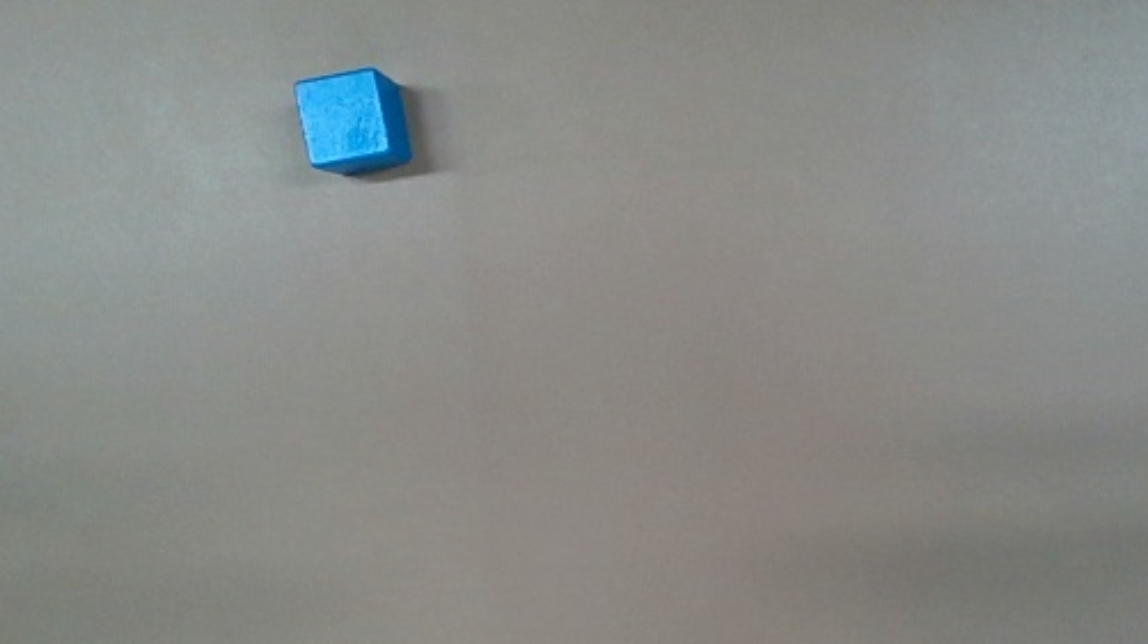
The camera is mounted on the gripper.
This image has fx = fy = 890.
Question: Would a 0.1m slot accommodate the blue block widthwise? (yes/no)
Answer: yes

